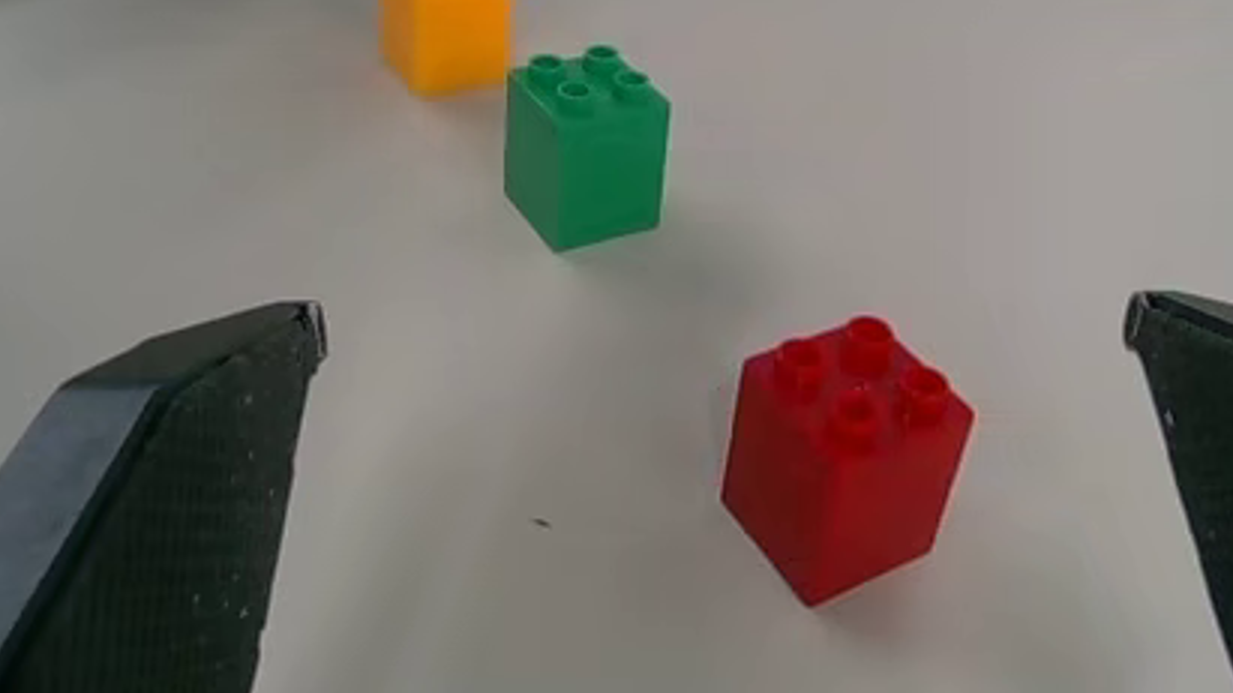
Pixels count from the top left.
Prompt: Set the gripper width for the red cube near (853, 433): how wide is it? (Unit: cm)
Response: 5.0 centimeters

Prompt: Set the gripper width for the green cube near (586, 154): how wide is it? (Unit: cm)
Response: 4.3 centimeters

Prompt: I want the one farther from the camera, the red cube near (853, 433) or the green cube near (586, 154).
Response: the green cube

